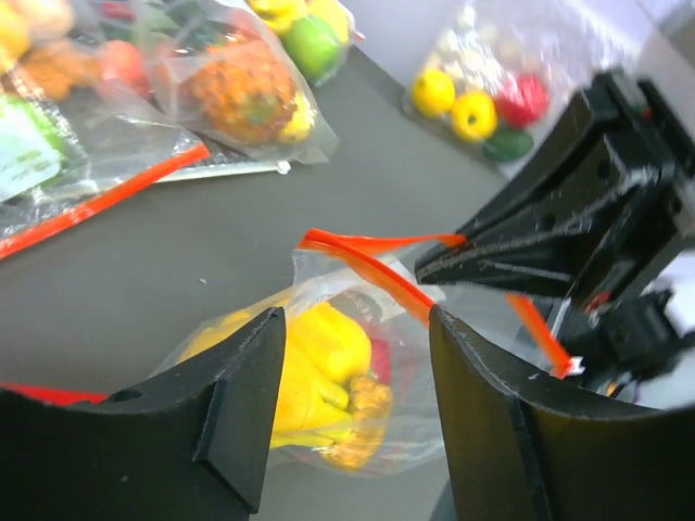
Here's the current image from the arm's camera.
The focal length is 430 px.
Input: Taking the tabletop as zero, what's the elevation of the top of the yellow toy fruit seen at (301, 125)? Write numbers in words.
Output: Ten centimetres
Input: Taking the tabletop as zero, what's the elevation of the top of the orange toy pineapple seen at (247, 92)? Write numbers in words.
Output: Thirteen centimetres
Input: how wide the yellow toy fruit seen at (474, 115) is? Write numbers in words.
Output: Seven centimetres
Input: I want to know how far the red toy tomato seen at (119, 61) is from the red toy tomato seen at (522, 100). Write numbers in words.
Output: Fifty-four centimetres
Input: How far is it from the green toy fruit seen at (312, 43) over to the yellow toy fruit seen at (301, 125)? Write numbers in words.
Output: Nineteen centimetres
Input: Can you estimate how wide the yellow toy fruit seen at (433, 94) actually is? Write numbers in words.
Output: Seven centimetres
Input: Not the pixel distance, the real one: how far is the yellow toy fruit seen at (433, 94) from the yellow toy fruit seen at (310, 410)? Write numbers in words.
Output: Fifty-eight centimetres
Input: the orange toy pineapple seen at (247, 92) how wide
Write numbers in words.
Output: Nine centimetres
